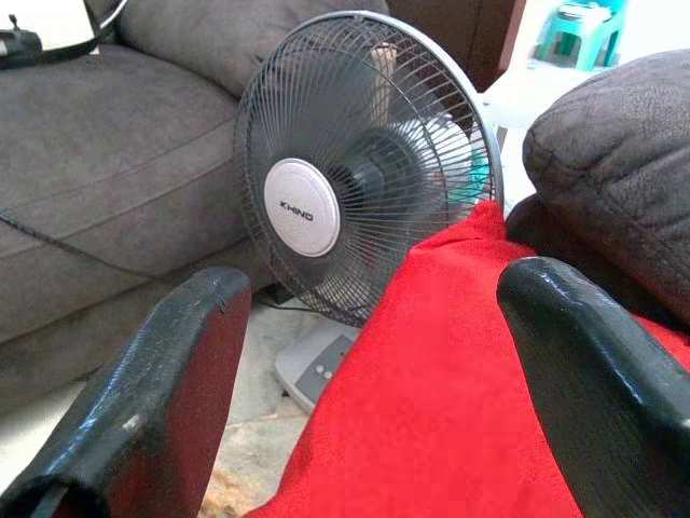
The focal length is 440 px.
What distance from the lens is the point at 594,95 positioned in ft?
0.921

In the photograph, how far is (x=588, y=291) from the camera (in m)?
0.079

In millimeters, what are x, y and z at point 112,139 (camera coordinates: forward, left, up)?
(503, 272, 136)

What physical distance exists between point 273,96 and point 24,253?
309 mm

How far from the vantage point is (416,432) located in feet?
0.958

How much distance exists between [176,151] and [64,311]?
0.236 meters

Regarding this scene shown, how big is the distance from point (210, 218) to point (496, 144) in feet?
1.264

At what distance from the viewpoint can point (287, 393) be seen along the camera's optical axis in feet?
2.362

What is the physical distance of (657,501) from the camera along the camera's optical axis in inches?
2.27

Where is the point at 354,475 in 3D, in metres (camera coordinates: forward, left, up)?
(0.312, -0.004, -0.156)

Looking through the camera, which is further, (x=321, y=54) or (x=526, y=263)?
(x=321, y=54)

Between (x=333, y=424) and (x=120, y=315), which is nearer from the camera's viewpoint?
(x=333, y=424)

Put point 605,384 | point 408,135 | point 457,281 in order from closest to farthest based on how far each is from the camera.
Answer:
point 605,384 → point 457,281 → point 408,135

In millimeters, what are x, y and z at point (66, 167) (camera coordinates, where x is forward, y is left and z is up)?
(472, 306, 98)

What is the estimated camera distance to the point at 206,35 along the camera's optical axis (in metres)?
0.602

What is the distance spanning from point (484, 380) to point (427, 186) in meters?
0.181

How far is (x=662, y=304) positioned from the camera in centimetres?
26.4

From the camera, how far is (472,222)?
35.2 cm

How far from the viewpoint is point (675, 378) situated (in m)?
0.060

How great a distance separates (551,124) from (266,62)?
11.98 inches

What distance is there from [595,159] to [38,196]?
20.16 inches

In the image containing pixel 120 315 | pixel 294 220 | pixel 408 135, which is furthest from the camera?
pixel 120 315
